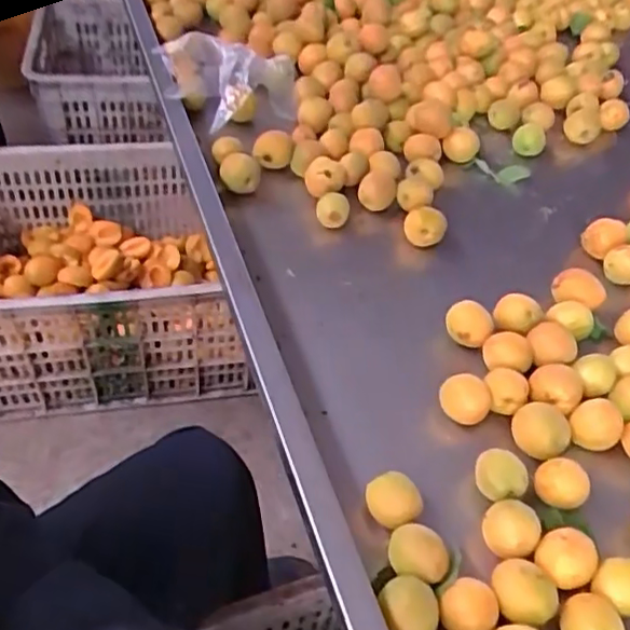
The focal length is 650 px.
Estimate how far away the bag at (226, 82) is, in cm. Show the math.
Opposite edges: (165, 67), (295, 67)
True size ≈ 18.6 cm
Apparent size = 295 − 165 = 130 px
Depth = focal length × true size / apparent size = 650 × 18.6 / 130 = 93.0 cm
